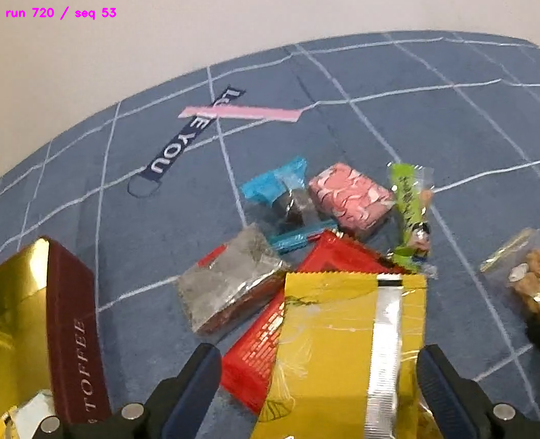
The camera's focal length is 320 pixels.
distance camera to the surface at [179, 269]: 20.6 cm
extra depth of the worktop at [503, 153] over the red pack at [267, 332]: 6.1 cm
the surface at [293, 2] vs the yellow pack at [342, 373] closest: the yellow pack at [342, 373]
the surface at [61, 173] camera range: 31.7 cm
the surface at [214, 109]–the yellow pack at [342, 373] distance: 27.8 cm
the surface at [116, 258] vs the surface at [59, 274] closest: the surface at [59, 274]
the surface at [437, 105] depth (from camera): 26.4 cm
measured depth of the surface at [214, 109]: 31.0 cm
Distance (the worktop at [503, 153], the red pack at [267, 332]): 24.5 cm
